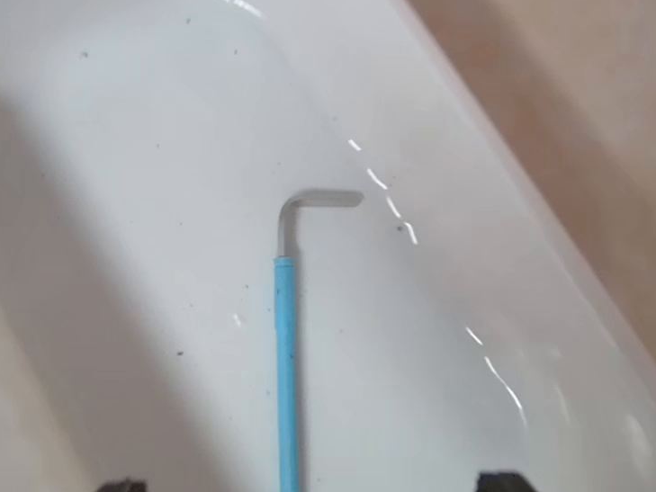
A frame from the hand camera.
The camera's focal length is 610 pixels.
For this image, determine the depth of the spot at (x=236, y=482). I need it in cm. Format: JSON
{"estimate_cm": 20}
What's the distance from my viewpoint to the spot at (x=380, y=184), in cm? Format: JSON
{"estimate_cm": 22}
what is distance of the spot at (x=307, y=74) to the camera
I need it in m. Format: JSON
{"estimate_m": 0.22}
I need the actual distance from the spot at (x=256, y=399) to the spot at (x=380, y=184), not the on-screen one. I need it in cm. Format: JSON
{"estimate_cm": 8}
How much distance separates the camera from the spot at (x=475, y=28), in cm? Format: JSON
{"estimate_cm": 25}
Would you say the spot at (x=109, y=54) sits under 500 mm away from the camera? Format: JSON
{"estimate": true}
